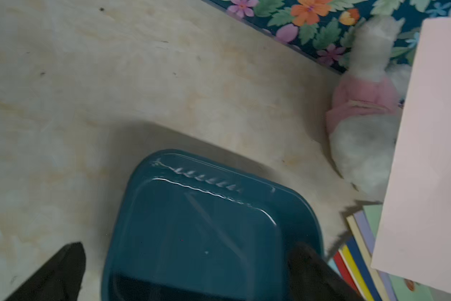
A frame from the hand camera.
Input: Where is the plush rabbit left-right relative to the gripper fingers, and how far?
Output: It comes to 11 in to the right.
Input: How far forward, along the gripper's axis, is the plush rabbit from the tips of the jaws?
Output: The plush rabbit is 11 in ahead.
